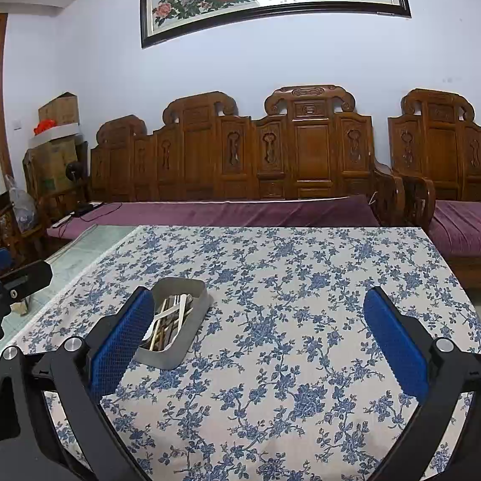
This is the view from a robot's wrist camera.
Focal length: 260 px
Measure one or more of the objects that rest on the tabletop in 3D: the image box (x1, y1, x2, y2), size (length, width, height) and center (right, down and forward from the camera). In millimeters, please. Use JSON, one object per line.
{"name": "gray plastic tray", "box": [134, 277, 212, 370], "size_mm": [227, 143, 50], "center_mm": [-127, 159, 495]}

